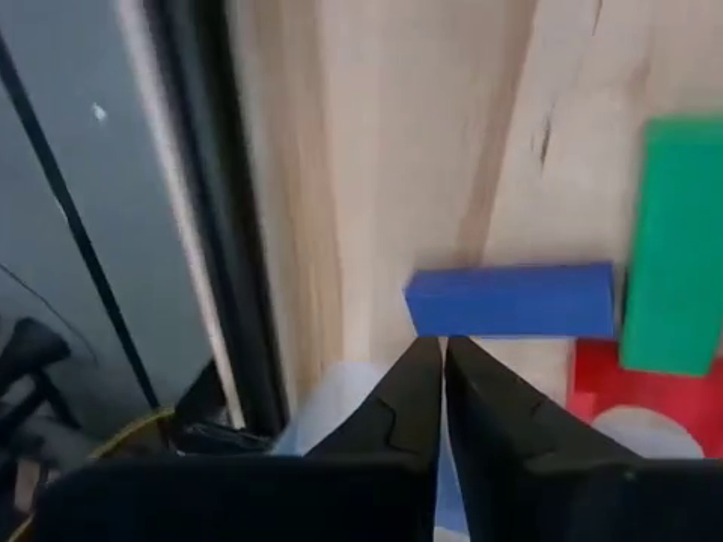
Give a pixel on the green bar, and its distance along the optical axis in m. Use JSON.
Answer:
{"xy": [692, 240], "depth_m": 0.135}

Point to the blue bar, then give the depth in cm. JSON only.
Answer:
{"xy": [512, 301], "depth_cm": 17.5}

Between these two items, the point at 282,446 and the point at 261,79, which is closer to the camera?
the point at 261,79

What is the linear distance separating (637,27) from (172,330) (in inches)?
79.53

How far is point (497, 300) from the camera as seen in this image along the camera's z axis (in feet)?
0.579

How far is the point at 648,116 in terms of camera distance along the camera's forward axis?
13.3cm

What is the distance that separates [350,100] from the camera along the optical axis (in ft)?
0.544

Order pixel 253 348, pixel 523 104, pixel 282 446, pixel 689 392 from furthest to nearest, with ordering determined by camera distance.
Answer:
1. pixel 253 348
2. pixel 282 446
3. pixel 689 392
4. pixel 523 104

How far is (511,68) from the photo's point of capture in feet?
0.461

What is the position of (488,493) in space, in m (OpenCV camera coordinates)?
(0.019, 0.033, 0.070)

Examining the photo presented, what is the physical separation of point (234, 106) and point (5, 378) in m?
2.590

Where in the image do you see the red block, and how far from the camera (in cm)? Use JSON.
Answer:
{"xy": [671, 399], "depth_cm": 17.6}

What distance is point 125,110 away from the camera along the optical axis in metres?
1.361

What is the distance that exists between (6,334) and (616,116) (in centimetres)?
303.5

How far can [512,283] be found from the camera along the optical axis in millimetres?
175

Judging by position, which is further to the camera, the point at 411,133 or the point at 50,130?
the point at 50,130

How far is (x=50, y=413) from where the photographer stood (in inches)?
117.83

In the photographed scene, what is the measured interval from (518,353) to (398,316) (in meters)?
0.055

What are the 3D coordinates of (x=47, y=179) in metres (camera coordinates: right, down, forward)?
(-1.022, -0.298, 1.672)

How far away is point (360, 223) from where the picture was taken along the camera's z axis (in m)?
0.196
